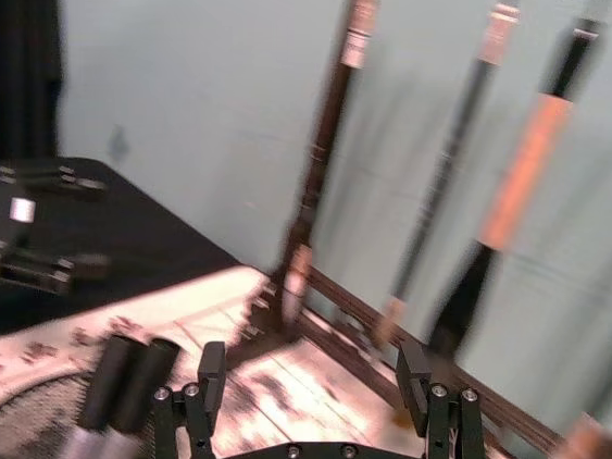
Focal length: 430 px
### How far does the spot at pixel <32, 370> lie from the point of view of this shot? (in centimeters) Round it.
Estimated at 33 centimeters.

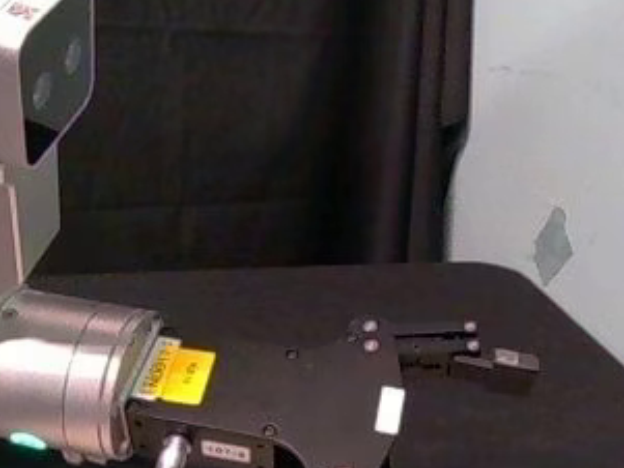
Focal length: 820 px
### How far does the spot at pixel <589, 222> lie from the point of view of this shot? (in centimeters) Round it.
Estimated at 66 centimeters.

